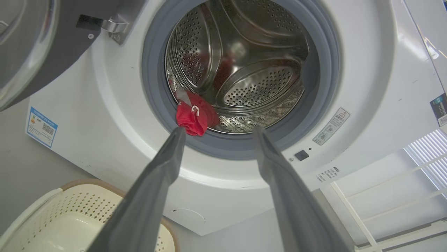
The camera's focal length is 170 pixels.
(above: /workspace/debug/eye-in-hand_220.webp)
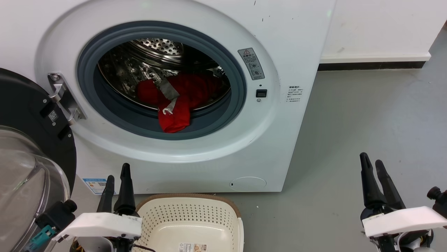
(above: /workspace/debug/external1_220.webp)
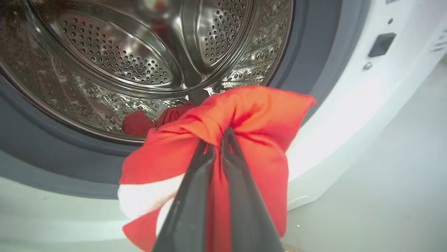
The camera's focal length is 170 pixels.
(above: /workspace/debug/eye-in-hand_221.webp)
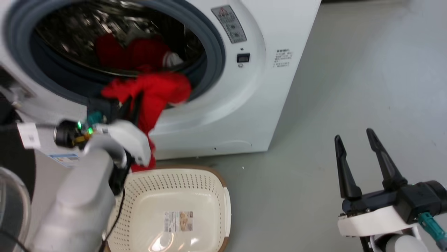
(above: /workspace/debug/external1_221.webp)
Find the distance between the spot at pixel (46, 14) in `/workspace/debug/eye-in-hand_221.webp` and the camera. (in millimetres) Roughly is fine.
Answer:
362 millimeters.
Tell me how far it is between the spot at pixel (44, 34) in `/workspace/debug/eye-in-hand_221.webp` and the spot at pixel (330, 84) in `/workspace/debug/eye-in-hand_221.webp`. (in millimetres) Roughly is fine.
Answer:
Straight line: 560 millimeters.
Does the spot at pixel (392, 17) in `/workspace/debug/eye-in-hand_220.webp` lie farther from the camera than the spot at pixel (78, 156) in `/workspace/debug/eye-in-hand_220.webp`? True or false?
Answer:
False.
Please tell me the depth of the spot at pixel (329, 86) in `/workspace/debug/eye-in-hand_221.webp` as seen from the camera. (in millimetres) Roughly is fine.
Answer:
About 179 millimeters.
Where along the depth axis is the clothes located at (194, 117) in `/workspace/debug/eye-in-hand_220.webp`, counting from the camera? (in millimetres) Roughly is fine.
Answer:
Maybe 392 millimeters.
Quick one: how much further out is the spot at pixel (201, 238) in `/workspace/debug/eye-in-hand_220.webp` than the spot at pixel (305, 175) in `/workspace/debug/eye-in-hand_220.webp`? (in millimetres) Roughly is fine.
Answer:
Around 238 millimeters, I think.
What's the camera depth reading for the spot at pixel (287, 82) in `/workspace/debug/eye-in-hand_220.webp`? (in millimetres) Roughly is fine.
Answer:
Close to 695 millimeters.
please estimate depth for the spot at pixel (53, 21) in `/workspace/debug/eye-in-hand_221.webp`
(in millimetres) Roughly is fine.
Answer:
About 375 millimeters from the camera.
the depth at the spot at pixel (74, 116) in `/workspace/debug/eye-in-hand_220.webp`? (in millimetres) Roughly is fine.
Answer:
Maybe 363 millimeters.
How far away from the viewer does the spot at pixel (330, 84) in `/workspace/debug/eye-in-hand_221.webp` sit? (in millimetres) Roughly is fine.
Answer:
Roughly 178 millimeters.
